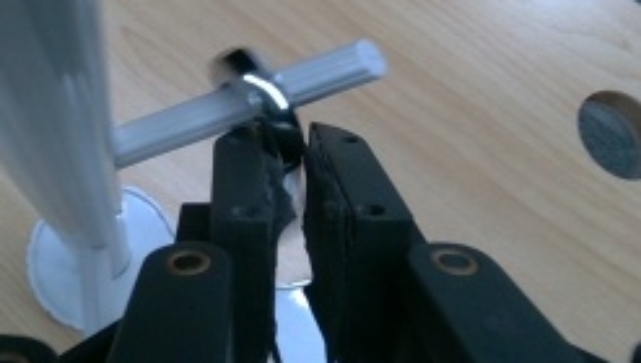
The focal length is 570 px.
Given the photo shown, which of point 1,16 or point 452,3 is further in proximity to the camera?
point 452,3

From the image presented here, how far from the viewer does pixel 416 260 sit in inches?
2.93

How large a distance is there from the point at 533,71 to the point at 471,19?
4.2cm

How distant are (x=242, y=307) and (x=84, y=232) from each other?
0.209 ft

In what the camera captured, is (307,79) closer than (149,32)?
Yes

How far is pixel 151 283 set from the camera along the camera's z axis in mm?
65

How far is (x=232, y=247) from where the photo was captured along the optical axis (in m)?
0.076

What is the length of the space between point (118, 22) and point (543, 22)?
0.752ft

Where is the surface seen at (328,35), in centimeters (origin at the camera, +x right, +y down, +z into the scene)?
(0.3, -7.4, 28.5)

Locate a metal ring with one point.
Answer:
(258, 81)

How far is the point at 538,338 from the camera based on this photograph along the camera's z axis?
63 mm

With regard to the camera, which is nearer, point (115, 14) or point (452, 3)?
point (115, 14)

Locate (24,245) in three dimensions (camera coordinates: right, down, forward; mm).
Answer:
(-121, 26, 218)

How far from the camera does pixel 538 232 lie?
28.8 centimetres

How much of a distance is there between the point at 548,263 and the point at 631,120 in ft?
0.355

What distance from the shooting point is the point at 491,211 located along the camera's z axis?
0.932ft

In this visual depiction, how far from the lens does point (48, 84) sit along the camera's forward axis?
6.0 centimetres

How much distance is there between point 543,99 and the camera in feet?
1.018
